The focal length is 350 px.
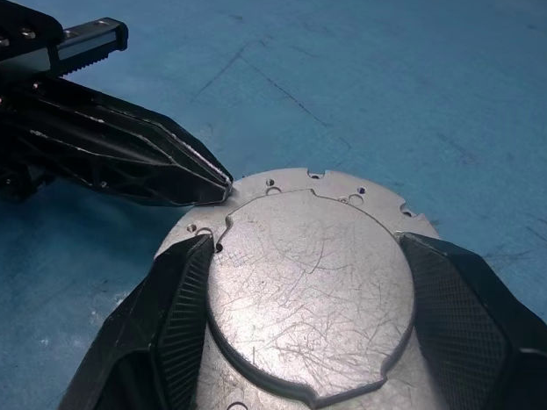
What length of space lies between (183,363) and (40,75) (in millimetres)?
103

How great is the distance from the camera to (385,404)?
7.8cm

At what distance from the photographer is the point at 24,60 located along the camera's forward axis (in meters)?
0.10

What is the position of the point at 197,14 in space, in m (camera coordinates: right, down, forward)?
(-0.058, -0.146, 0.263)

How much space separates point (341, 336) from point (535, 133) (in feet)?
0.61

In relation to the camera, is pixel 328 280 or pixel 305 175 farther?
pixel 305 175

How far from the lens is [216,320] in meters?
0.09

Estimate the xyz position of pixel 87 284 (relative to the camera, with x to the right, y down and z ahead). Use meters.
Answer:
(-0.071, 0.030, 0.130)

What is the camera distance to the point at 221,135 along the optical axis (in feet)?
0.60

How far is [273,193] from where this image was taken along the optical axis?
0.391 ft

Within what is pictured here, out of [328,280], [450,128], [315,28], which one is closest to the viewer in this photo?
[328,280]

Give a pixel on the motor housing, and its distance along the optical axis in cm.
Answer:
[341, 183], 12.2 cm

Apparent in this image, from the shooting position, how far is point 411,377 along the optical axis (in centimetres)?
8.1

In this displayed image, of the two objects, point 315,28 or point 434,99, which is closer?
point 434,99

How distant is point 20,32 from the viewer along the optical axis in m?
0.10

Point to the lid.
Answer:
[310,286]

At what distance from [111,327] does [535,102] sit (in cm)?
25.6

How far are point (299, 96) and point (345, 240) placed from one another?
12.7 centimetres

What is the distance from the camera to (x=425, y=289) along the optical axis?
0.09m
